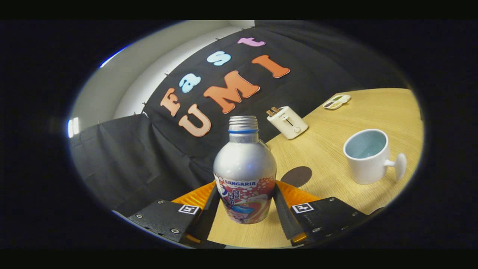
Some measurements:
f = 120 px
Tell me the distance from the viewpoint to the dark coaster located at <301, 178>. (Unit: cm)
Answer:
Somewhere near 22.4 centimeters.
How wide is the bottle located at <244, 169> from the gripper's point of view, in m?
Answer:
About 0.058 meters.
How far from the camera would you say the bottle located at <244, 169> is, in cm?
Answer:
About 9.5 centimeters from the camera.
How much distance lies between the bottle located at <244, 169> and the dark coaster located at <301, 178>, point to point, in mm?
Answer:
Estimated: 190 millimeters.
